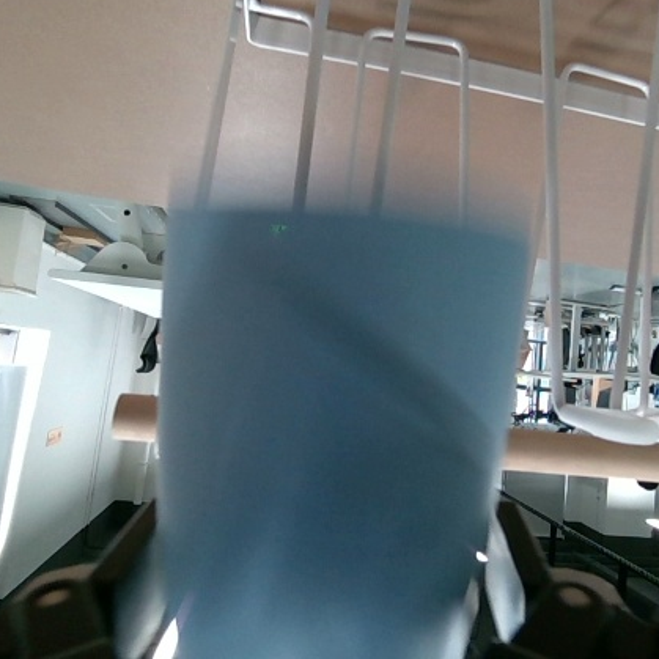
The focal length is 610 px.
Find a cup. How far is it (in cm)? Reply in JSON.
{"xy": [340, 425], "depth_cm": 9.8}
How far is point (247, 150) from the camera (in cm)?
42.7
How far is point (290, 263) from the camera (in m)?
0.095
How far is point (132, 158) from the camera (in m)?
0.485
